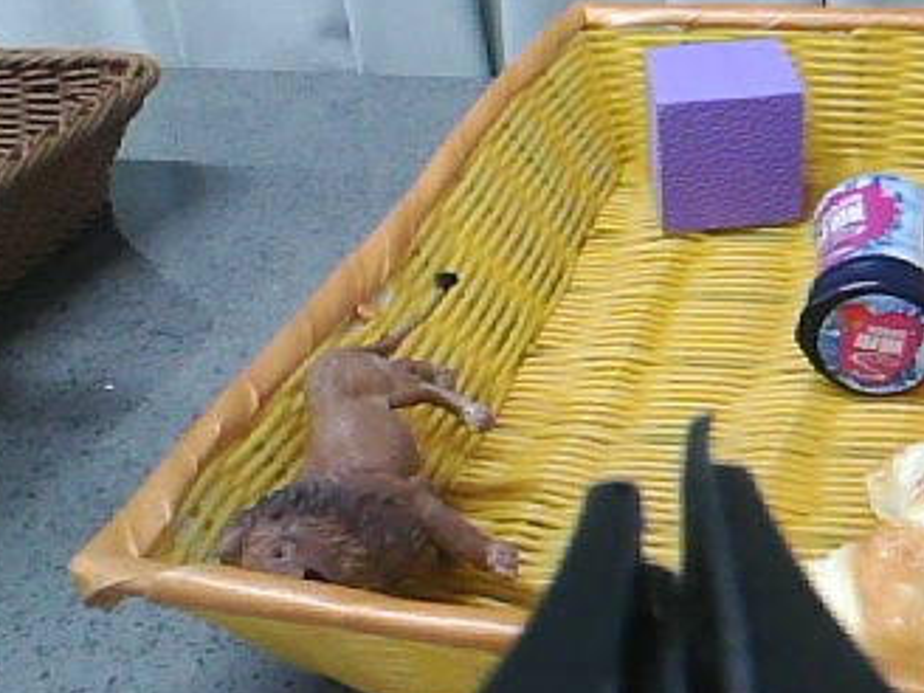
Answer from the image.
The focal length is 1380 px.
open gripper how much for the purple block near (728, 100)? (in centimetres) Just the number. 6
